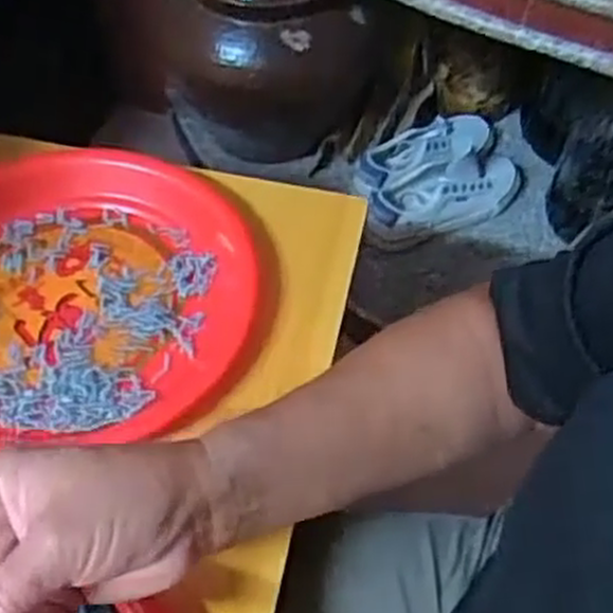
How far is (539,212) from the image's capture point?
3.825 feet

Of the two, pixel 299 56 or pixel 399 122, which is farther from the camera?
pixel 399 122

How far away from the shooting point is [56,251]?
0.556 metres

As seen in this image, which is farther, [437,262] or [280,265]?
[437,262]

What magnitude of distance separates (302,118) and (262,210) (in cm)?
57.8

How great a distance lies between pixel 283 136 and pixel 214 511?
866 millimetres

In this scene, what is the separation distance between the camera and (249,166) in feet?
3.992

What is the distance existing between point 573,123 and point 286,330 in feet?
2.376

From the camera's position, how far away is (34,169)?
57.4 cm

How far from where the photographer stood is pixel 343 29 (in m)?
1.025

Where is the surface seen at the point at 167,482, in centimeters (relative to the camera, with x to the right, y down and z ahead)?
(-5.4, 6.9, 33.3)

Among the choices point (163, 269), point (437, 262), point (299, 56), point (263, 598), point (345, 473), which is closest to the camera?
point (345, 473)

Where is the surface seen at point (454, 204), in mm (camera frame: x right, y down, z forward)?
(198, -136, 1093)

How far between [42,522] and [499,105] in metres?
1.084

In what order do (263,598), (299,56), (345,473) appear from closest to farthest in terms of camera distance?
(345,473) → (263,598) → (299,56)

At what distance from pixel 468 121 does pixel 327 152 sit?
0.217m

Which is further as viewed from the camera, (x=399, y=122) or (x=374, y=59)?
(x=399, y=122)

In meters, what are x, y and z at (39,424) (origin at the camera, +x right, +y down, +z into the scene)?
(-0.148, 0.065, 0.478)

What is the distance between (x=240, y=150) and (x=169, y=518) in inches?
35.75

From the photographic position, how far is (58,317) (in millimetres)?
526

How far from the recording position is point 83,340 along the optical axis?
51.4 centimetres

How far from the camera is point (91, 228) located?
56.8 cm

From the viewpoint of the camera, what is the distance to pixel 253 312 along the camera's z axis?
526mm
